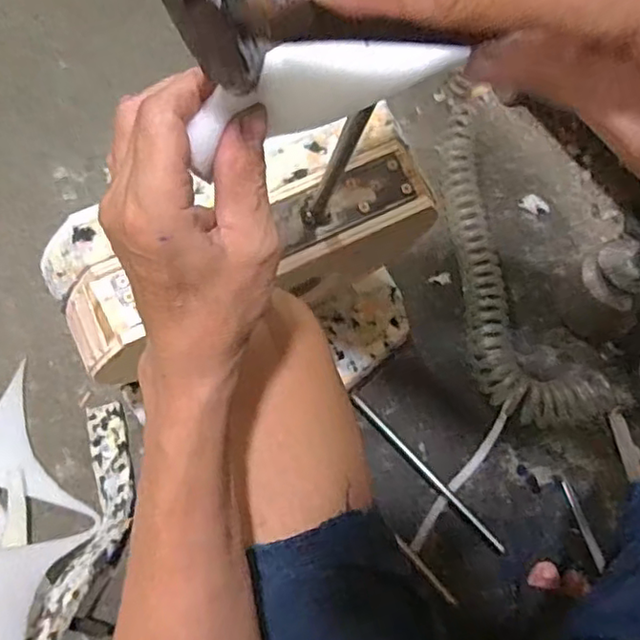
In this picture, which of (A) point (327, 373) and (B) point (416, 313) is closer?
(A) point (327, 373)

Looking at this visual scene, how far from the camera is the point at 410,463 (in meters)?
0.769

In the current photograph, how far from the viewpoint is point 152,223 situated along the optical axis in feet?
0.745

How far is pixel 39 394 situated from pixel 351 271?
43.4 centimetres

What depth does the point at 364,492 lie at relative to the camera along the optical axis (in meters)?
0.416

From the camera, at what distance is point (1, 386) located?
78.8 cm

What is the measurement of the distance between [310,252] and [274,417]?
148 mm

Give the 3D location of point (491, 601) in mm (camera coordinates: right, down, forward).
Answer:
(186, 306, 714)

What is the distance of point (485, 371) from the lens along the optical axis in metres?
0.834

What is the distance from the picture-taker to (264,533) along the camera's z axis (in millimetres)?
375

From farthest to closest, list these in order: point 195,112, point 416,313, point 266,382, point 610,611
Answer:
point 416,313 > point 610,611 > point 266,382 > point 195,112

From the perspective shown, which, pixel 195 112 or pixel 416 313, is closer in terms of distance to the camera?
pixel 195 112

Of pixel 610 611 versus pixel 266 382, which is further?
pixel 610 611

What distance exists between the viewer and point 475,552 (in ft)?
2.400

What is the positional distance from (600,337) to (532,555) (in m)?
0.318

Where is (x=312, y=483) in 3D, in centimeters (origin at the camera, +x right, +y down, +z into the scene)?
(-0.5, 9.9, 38.4)

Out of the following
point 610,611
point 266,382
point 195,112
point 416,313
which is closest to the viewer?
point 195,112

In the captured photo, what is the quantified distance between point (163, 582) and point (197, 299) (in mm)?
134

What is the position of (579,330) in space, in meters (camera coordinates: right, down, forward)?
(0.362, 0.012, 0.889)

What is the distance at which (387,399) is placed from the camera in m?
0.816

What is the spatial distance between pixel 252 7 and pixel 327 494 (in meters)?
0.290

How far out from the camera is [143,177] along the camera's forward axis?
0.224 metres
